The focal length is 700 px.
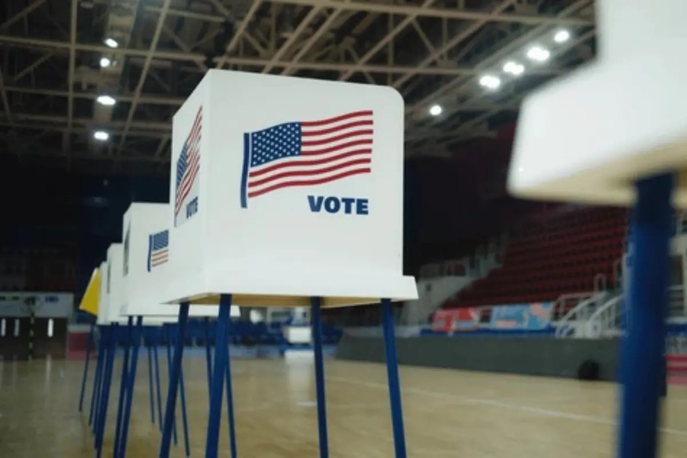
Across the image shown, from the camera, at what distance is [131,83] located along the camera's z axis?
566 inches

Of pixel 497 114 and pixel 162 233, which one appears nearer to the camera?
pixel 162 233

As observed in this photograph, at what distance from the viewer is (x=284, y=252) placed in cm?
136

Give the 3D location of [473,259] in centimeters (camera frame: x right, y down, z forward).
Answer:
(334, 78, 1806)

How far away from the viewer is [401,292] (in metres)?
1.40

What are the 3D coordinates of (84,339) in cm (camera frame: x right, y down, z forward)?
(-691, 296, 1881)

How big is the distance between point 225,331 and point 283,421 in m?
3.68

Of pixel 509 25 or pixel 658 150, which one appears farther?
pixel 509 25

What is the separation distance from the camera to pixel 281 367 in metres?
12.4

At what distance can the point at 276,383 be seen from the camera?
844 cm

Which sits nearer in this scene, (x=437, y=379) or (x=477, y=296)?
(x=437, y=379)

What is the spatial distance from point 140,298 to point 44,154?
17095 mm

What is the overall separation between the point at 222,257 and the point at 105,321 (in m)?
2.94

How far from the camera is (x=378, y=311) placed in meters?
19.9

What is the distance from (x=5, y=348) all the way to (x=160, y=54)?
9815mm

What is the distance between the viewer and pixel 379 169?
4.73 feet

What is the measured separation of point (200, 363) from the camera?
13.8 meters

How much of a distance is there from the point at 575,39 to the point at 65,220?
14.0 meters

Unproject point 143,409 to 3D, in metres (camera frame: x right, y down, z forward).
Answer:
(-1.61, 1.45, 5.68)

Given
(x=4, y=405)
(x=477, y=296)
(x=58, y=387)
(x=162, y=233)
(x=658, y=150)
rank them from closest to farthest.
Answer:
(x=658, y=150) → (x=162, y=233) → (x=4, y=405) → (x=58, y=387) → (x=477, y=296)

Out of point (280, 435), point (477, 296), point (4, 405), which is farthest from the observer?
point (477, 296)

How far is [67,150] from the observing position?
57.3ft

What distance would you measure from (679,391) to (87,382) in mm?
6813
